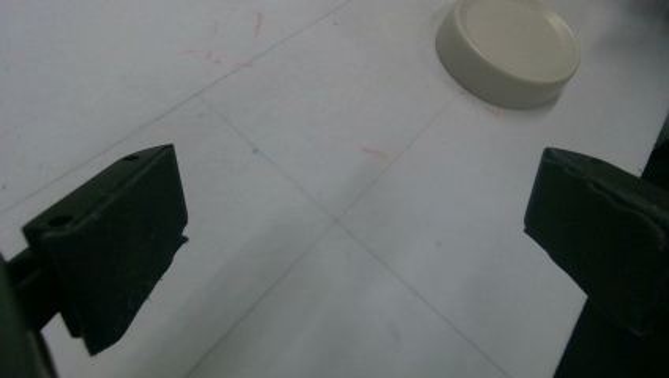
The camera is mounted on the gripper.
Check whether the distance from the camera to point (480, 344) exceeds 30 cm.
no
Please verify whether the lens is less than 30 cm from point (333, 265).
yes
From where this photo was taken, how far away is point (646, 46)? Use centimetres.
26.3 cm
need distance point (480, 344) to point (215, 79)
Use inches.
6.8 in
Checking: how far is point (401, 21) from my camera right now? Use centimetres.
21.9 cm
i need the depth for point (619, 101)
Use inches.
8.9 in
